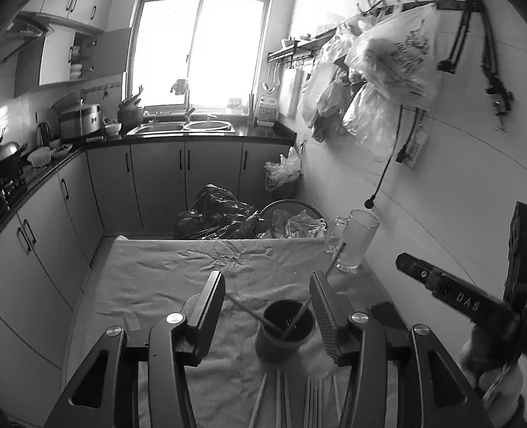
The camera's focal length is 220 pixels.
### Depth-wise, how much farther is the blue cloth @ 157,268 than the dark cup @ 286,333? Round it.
16 cm.

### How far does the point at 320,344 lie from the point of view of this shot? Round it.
36 cm.

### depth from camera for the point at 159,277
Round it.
43 cm.

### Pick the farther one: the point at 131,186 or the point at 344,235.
The point at 131,186.

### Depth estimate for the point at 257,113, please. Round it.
164 cm.

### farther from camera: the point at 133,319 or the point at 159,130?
The point at 159,130.

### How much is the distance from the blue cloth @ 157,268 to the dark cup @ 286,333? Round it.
33 cm.

